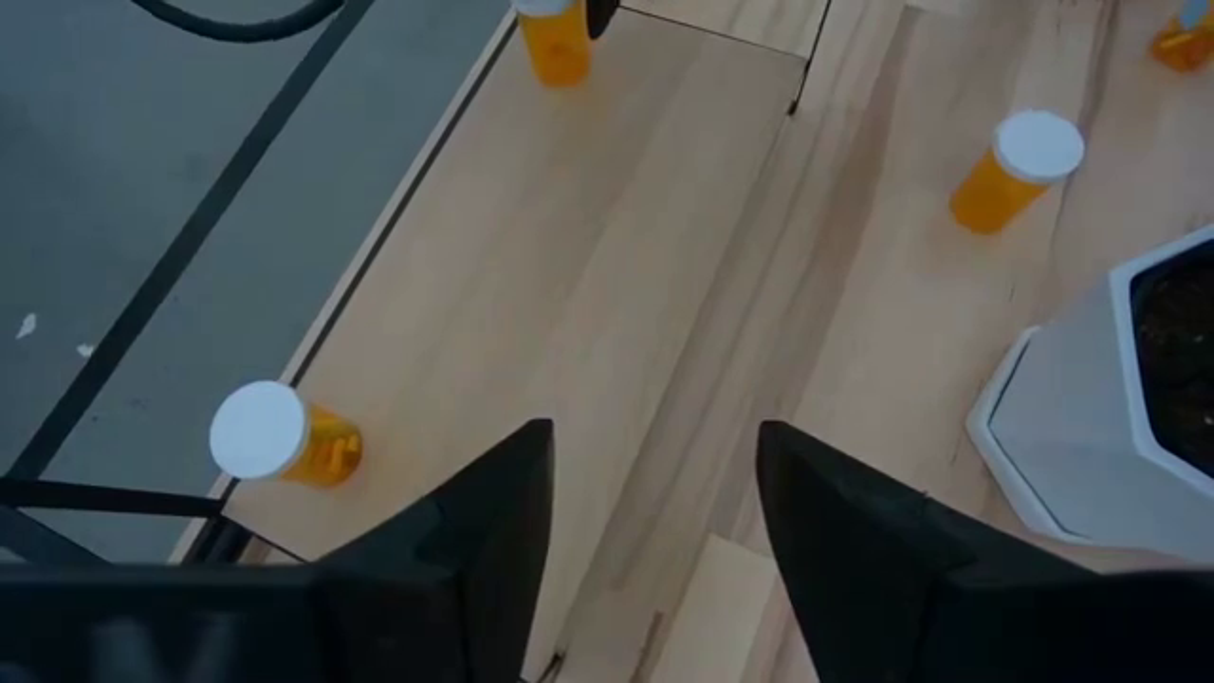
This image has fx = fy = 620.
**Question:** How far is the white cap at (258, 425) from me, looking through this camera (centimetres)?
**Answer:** around 27.5 cm

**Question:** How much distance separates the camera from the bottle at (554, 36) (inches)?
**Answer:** around 14.5 in

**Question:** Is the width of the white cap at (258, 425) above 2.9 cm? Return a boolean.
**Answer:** true

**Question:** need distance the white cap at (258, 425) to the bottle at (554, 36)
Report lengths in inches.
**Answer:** around 10.7 in

